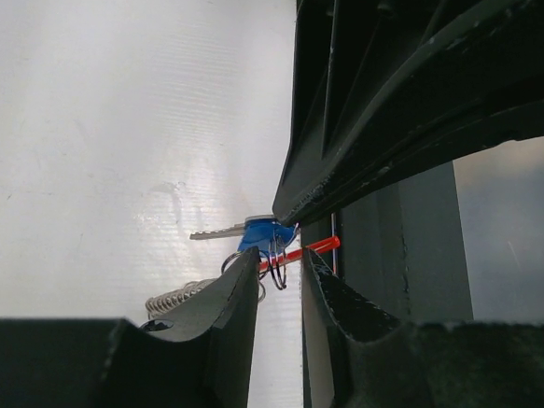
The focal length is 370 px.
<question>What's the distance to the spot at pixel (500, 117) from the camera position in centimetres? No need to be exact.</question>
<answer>approx. 9 centimetres</answer>
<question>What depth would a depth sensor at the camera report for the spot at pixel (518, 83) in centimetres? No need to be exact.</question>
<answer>approx. 7 centimetres</answer>
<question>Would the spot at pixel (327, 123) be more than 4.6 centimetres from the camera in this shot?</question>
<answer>yes</answer>
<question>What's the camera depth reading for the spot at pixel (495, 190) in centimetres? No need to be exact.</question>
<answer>approx. 38 centimetres</answer>
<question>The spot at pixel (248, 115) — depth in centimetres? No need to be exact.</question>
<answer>approx. 34 centimetres</answer>
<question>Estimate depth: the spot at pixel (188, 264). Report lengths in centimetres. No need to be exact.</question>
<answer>approx. 29 centimetres</answer>
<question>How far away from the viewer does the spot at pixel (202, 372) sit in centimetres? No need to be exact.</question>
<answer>approx. 6 centimetres</answer>
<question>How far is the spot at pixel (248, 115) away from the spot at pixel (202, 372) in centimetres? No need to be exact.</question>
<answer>approx. 30 centimetres</answer>
